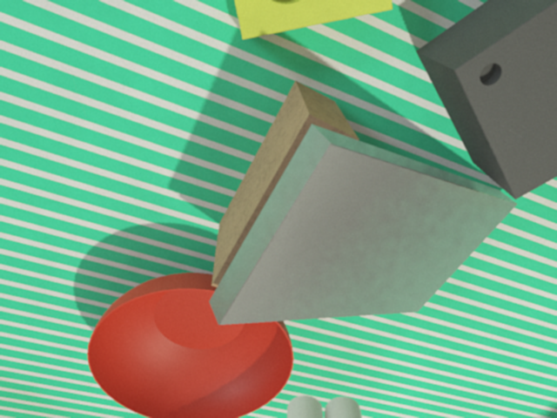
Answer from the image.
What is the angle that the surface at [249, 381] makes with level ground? ~56°
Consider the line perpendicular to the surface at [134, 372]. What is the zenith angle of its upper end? ~54°
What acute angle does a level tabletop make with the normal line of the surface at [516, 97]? ~90°
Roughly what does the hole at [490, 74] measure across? ~0.5 inches
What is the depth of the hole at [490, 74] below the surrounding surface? ~0.3 inches
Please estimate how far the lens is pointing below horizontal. ~59°
